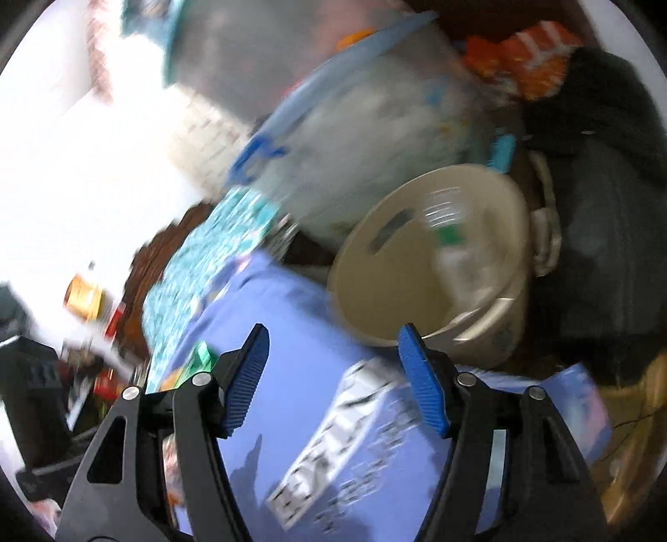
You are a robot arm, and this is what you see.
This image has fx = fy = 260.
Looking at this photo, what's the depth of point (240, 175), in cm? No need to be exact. about 43 cm
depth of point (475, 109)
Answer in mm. about 457 mm
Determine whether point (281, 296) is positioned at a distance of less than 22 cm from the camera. nope
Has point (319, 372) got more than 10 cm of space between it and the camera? yep
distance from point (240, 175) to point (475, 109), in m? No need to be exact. about 0.55 m
